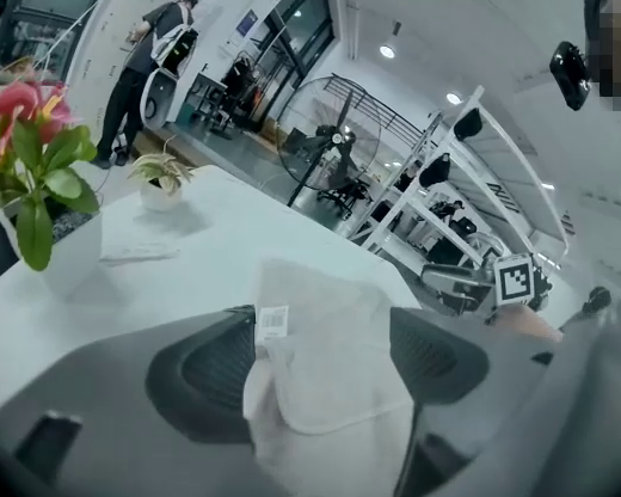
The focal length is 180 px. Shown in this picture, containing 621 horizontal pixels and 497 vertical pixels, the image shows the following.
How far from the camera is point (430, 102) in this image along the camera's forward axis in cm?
440.6

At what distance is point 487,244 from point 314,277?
182.8cm

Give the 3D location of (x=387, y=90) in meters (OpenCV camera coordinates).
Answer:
(2.812, -5.797, 4.779)

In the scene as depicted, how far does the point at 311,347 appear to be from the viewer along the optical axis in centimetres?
21.5

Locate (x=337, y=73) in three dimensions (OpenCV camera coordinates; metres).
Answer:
(0.937, -6.624, 4.923)

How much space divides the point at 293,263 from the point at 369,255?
353mm

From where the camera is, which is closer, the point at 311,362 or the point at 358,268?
the point at 311,362

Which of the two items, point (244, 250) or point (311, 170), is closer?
point (244, 250)

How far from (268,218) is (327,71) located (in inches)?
302.32

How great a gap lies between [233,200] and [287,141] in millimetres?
870

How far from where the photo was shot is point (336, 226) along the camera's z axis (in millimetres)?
2173

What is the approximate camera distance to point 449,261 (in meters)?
2.224

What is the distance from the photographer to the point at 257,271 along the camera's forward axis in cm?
26.4

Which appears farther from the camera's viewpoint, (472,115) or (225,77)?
(225,77)

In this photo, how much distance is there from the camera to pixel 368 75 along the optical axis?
15.471ft

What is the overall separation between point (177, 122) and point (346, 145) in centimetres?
243.4

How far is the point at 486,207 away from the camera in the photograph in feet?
3.834

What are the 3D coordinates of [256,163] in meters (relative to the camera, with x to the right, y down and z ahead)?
(-0.799, -1.211, 2.365)

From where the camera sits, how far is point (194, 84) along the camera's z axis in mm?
1772

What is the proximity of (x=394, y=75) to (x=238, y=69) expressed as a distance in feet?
19.183

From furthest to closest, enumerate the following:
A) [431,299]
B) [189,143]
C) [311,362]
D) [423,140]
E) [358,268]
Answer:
1. [431,299]
2. [189,143]
3. [423,140]
4. [358,268]
5. [311,362]

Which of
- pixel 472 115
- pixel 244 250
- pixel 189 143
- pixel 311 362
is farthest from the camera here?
pixel 189 143

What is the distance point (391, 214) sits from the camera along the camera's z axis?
113.3 centimetres
